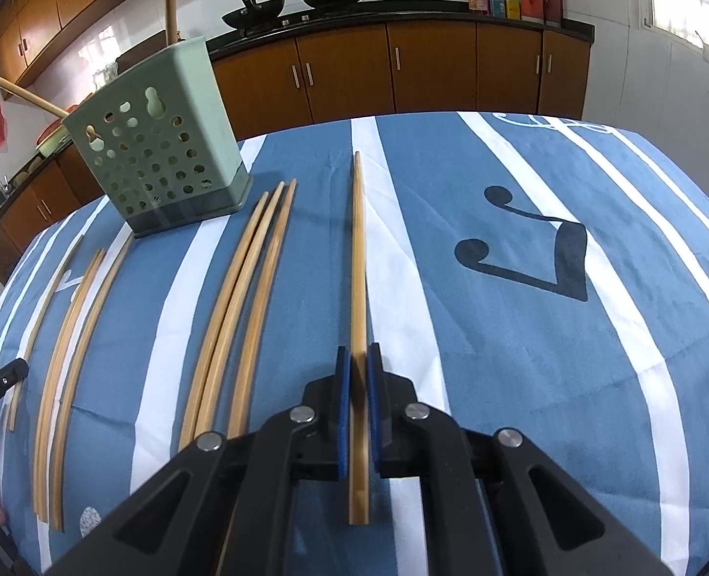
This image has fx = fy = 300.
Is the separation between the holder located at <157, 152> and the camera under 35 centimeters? yes
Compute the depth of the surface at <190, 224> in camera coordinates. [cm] roughly 22 centimeters
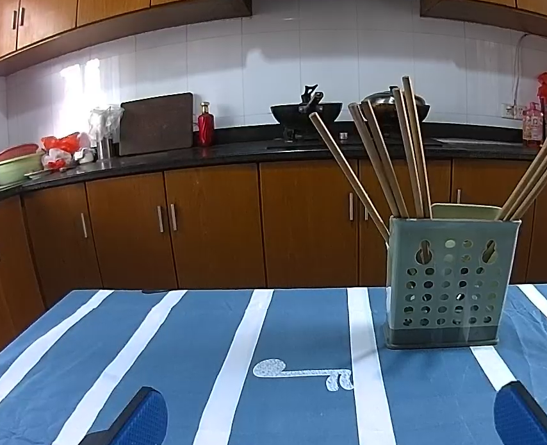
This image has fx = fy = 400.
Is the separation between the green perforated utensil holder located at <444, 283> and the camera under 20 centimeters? no
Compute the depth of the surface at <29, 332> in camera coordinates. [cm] roughly 46 centimeters
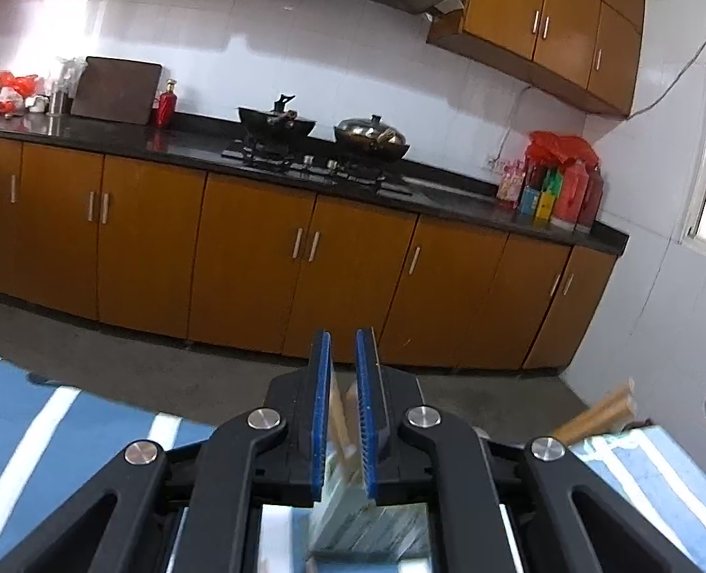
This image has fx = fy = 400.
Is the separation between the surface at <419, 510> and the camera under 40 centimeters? yes
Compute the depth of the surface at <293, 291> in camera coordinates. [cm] roughly 144 centimeters
